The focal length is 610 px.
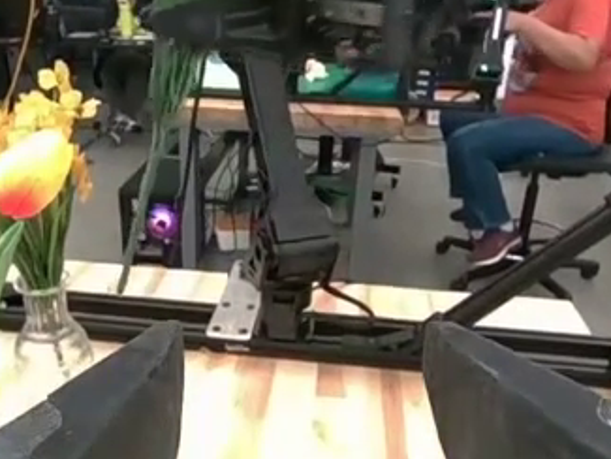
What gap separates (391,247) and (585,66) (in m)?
1.189

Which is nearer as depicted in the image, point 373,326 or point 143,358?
point 143,358

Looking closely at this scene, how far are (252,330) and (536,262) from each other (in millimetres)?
302

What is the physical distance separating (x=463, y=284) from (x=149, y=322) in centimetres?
219.1

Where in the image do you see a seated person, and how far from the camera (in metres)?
[564,32], 2.234 metres

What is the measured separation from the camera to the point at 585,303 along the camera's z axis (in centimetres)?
259.3

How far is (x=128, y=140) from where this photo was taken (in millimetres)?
4699

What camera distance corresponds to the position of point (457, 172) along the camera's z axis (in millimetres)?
2543

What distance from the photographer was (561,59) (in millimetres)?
2223

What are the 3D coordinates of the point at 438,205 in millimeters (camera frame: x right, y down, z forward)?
(763, -133, 3627)

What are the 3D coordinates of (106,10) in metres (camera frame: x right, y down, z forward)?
(-1.479, -1.619, 4.418)

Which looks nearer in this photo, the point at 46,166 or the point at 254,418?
the point at 46,166

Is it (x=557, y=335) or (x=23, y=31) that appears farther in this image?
(x=23, y=31)

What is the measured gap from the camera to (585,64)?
7.294ft

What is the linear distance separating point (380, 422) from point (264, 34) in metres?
0.393

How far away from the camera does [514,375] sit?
0.085 meters

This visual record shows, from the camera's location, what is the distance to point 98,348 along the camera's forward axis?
660 millimetres

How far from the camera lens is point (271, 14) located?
32.8 centimetres
